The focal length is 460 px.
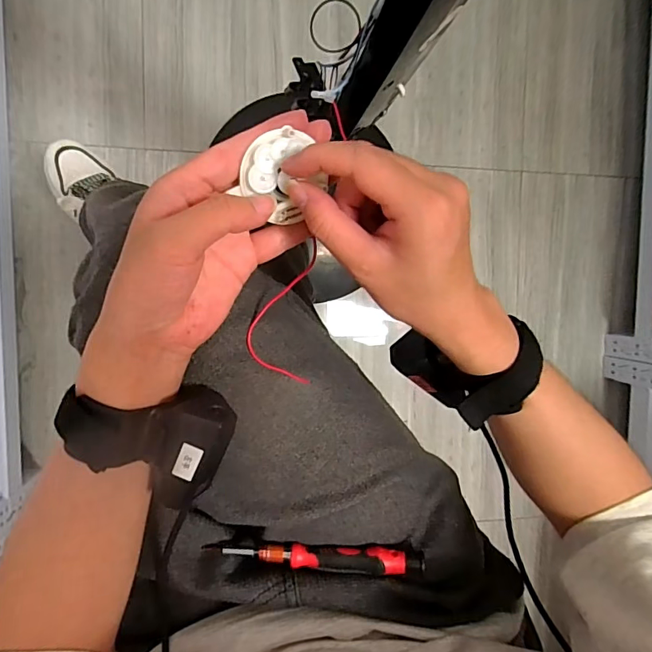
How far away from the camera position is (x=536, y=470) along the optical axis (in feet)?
1.035

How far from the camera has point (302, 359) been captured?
0.320 meters

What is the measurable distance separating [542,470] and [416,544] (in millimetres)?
112

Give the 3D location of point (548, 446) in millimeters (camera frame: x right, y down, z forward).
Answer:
(146, 79, 300)

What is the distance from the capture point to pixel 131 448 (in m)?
0.261

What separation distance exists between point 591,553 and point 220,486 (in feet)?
0.838

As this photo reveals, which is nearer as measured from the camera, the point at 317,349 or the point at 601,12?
the point at 317,349

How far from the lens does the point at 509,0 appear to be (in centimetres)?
98.3

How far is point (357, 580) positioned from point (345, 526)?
0.132 ft

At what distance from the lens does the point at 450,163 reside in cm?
99.2

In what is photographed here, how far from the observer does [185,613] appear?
13.47 inches

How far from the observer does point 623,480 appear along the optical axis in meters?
0.309

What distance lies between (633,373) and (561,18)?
79.0cm

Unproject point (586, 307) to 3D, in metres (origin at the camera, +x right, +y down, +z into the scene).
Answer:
(0.596, -0.043, 1.045)

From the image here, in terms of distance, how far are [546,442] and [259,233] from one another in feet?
0.750

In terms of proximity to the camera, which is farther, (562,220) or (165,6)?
(562,220)

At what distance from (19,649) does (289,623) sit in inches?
6.66

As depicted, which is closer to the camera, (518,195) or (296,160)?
(296,160)

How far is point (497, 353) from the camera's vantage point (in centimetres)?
26.8

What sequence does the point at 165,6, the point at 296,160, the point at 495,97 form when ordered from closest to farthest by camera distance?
1. the point at 296,160
2. the point at 165,6
3. the point at 495,97

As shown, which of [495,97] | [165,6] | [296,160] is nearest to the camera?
[296,160]

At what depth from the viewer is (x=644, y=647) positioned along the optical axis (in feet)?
0.821

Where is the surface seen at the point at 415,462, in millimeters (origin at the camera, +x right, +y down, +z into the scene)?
(71, 109, 366)
